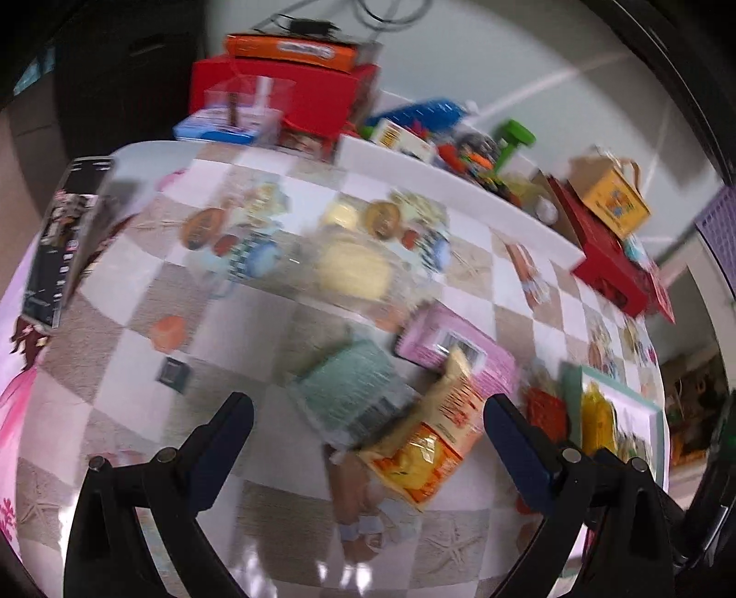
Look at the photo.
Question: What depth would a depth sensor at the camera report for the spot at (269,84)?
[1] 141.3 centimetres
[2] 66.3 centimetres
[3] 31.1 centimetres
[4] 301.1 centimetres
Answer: 3

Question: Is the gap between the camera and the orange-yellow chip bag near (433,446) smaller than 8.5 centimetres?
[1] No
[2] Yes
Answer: 1

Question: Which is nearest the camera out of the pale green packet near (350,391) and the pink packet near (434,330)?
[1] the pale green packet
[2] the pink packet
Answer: 1

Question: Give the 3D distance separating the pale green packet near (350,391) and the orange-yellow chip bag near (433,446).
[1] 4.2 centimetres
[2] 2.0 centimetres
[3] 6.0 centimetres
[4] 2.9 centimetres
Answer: 3

